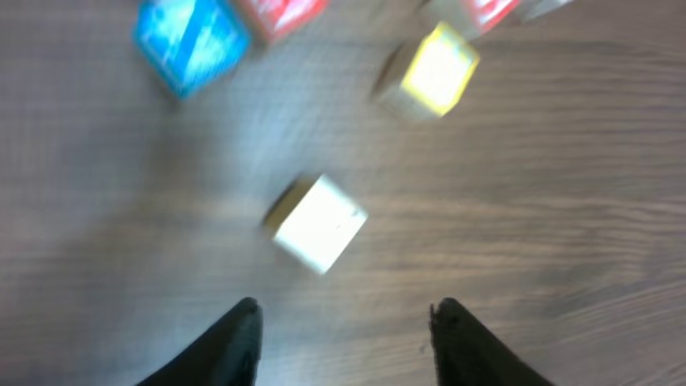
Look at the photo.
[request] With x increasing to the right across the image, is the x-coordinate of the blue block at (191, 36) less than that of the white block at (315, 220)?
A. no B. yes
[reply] B
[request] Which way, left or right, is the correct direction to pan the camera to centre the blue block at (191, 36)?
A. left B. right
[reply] A
